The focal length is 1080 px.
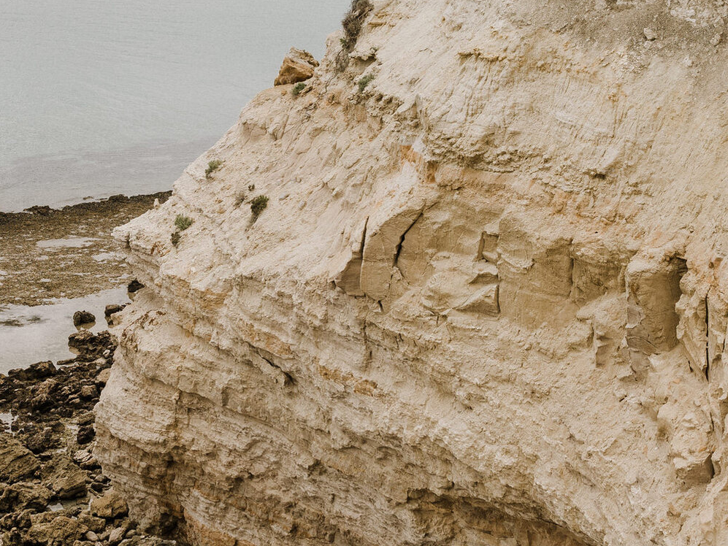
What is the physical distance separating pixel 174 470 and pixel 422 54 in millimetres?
6504

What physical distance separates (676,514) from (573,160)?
133 inches

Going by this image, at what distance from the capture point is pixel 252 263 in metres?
13.0

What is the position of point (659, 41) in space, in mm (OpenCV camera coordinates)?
(2901, -2283, 10628)

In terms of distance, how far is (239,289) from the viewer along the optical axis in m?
13.1

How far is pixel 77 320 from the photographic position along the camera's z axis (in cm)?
2481

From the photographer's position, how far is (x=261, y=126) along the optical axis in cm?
1518

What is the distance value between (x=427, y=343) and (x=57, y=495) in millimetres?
8565

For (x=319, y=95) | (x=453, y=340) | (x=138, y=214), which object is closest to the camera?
(x=453, y=340)

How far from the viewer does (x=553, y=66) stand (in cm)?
1117

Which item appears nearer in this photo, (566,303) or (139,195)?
(566,303)

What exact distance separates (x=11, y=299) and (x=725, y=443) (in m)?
20.8

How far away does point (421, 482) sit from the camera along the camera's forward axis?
12044 mm

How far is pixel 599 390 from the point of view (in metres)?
10.6

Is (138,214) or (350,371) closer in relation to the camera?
(350,371)

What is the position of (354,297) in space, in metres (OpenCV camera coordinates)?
(-0.12, 0.25, 11.95)

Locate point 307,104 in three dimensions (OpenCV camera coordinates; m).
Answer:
(-0.78, -2.33, 14.75)

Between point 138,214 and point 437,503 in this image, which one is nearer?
point 437,503

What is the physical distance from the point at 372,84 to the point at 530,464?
195 inches

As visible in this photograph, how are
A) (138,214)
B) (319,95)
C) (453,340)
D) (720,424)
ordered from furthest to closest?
1. (138,214)
2. (319,95)
3. (453,340)
4. (720,424)

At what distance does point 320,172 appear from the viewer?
45.2ft

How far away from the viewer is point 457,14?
41.7ft

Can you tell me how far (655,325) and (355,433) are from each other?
12.2 ft
